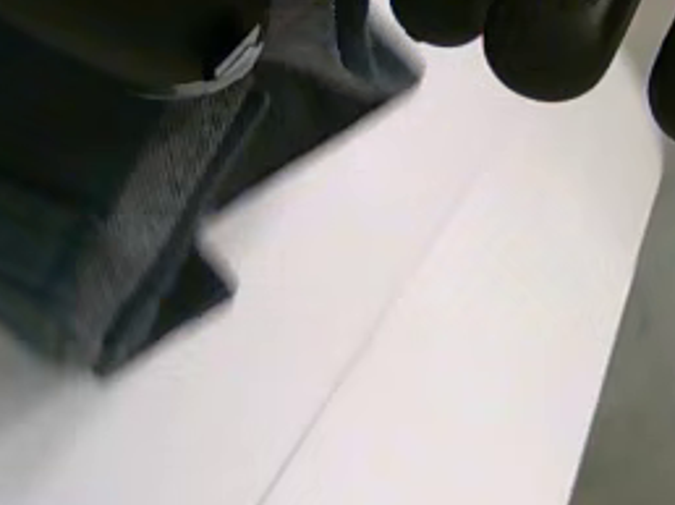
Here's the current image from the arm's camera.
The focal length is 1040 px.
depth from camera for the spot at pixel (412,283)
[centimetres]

39.2 cm

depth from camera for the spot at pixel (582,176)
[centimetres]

56.4 cm

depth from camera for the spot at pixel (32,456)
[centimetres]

24.9 cm

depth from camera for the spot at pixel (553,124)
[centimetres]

55.2 cm

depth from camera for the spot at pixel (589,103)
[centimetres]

61.2 cm

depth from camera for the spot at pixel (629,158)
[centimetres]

64.0 cm

